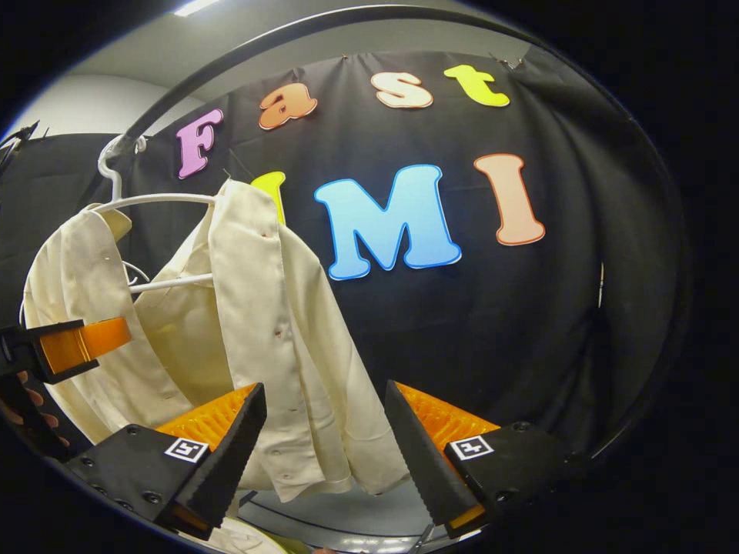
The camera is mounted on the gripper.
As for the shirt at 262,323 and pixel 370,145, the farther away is pixel 370,145.
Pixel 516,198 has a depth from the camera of 55cm.
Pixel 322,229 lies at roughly 64cm from the camera.
